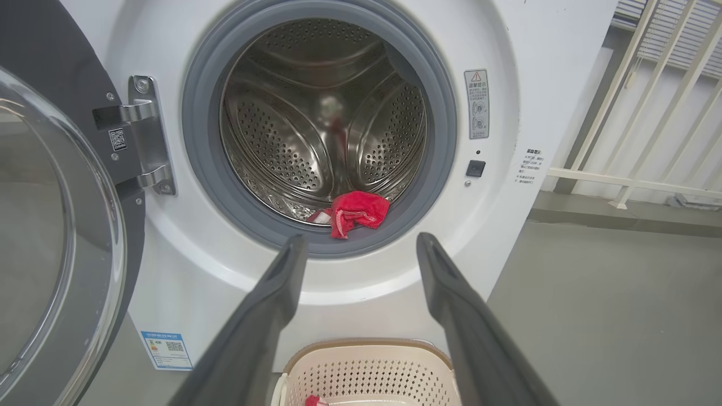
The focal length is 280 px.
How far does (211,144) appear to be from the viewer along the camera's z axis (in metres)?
0.332

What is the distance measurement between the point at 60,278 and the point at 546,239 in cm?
144.8

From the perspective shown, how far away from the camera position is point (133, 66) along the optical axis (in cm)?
27.5

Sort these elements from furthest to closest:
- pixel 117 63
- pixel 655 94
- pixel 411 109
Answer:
pixel 655 94, pixel 411 109, pixel 117 63

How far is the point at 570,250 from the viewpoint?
1130 millimetres

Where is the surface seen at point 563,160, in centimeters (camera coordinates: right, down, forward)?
(109.1, -30.9, 145.6)

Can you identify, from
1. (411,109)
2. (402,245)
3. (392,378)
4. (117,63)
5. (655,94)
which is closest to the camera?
(117,63)

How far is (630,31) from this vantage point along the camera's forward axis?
43.27 inches

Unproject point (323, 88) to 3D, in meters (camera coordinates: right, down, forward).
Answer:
(-0.085, -0.293, 0.621)

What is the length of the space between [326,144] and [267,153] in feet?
0.506

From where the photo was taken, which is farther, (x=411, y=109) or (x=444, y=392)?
(x=411, y=109)

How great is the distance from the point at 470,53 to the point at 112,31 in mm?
357

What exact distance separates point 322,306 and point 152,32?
1.312ft

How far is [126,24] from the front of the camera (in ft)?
0.815

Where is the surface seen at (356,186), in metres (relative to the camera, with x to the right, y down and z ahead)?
(-0.011, -0.084, 0.739)

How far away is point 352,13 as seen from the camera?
268 mm

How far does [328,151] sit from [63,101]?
1.691 feet

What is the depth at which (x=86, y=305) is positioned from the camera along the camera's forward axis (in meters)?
0.213

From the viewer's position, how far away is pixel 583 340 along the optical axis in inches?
28.35

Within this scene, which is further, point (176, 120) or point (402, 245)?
point (402, 245)

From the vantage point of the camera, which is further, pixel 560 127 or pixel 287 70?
pixel 287 70

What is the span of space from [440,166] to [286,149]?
1.485 ft

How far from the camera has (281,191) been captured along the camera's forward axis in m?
0.734
